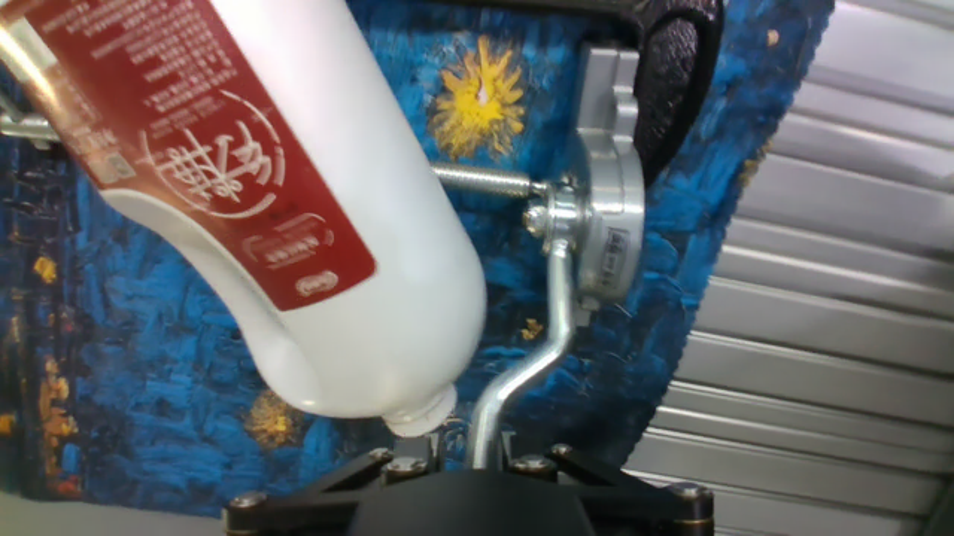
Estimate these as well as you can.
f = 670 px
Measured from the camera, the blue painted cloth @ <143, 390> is 414mm away.
